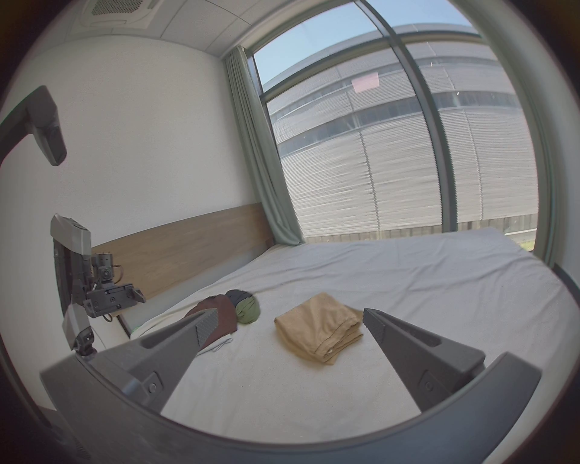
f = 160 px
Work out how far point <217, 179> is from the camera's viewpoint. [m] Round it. Approximately 1.3 m.
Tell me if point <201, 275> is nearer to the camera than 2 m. Yep.
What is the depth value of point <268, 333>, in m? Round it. Point <268, 333> sits about 0.5 m away.
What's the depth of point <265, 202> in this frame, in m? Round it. Somewhere near 1.5 m.
